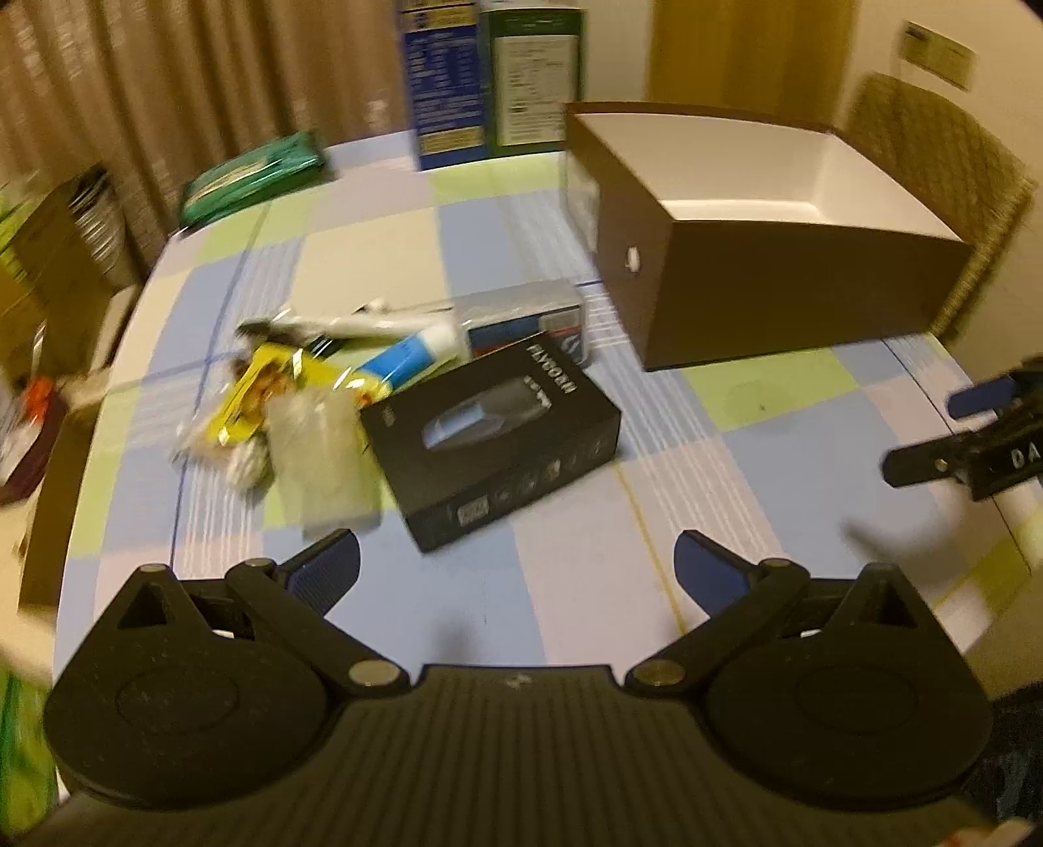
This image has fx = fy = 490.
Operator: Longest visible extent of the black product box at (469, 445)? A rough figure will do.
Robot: About 5 inches
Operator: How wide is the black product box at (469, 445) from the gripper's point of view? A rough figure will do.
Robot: About 3 inches
